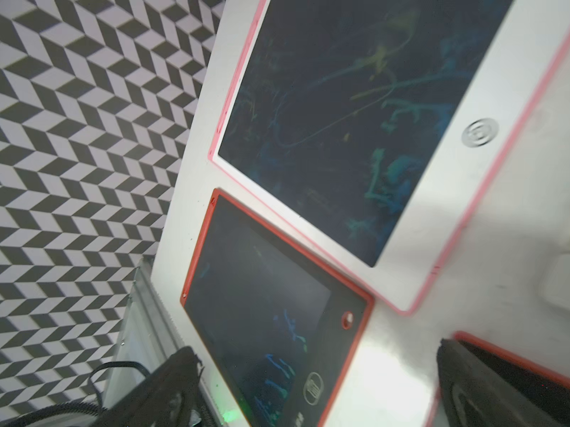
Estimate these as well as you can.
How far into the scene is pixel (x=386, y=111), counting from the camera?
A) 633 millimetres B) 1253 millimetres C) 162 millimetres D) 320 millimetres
C
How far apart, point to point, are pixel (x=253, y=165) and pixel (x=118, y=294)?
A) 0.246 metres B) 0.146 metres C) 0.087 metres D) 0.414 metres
D
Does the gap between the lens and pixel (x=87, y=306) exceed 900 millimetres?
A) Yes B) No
B
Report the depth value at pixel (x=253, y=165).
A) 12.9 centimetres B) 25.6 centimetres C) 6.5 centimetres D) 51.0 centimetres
B
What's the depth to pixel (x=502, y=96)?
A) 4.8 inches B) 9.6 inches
A
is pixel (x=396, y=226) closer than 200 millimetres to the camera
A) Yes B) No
A
